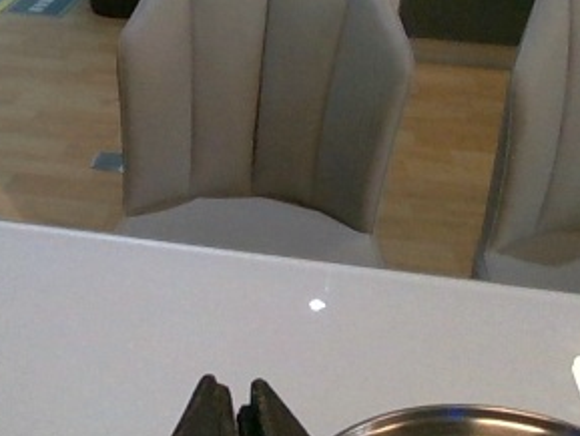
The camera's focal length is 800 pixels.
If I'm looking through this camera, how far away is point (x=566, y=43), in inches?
53.1 in
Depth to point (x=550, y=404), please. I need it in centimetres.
66.7 cm
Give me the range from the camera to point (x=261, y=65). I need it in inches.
56.2 in
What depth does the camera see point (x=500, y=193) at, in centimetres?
140.6 cm
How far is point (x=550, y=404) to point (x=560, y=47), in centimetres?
81.8 cm
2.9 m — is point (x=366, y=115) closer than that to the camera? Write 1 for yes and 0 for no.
1
